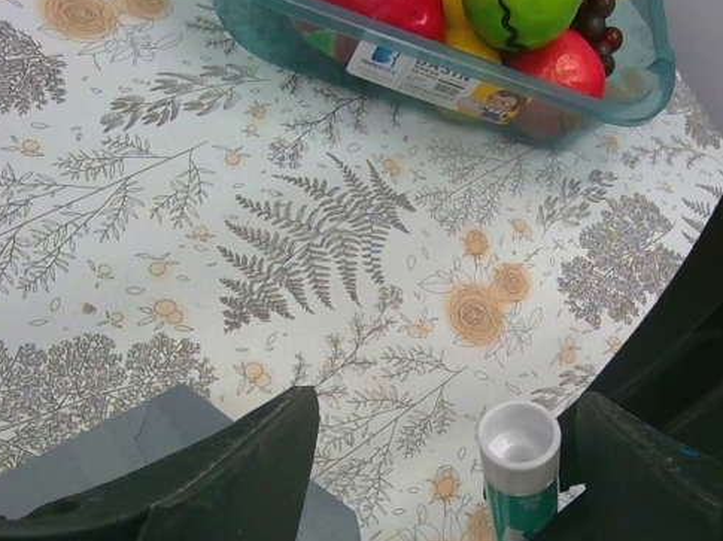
Can you tell whether the small green white-topped glue tube is broader than 32 mm? Yes or no?
No.

